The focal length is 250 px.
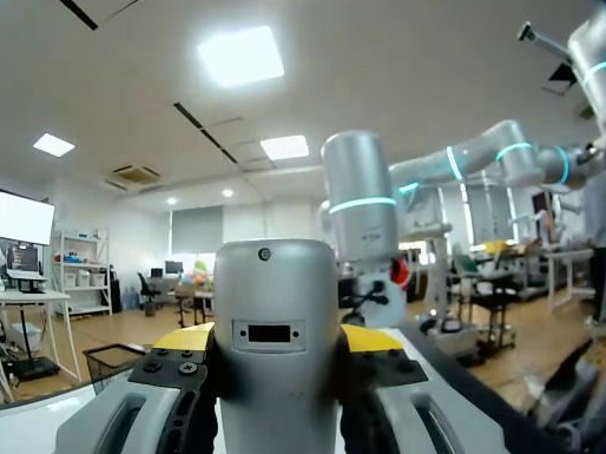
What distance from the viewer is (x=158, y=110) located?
7.087 ft

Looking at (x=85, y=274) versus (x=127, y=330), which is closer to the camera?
(x=127, y=330)

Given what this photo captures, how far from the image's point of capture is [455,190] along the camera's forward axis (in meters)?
4.322

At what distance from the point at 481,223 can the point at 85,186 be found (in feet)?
25.439

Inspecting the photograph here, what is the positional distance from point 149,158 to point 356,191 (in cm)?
382.2

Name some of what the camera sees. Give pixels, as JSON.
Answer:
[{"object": "probe", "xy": [274, 366]}]

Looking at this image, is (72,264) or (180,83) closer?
(180,83)

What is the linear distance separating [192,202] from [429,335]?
16.485 feet

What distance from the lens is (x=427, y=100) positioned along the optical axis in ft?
7.899

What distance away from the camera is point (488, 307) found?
72.98 inches

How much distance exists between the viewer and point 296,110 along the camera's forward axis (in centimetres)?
261.3

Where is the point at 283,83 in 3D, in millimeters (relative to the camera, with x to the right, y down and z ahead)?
(-166, -1386, 2122)

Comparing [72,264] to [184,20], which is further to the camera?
[72,264]

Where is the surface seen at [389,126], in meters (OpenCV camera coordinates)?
(1.178, -1.321, 3.011)

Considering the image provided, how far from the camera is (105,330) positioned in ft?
8.189

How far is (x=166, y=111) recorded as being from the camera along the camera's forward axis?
87.27 inches

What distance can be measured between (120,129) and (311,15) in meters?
2.497

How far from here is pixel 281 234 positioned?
16.721 feet
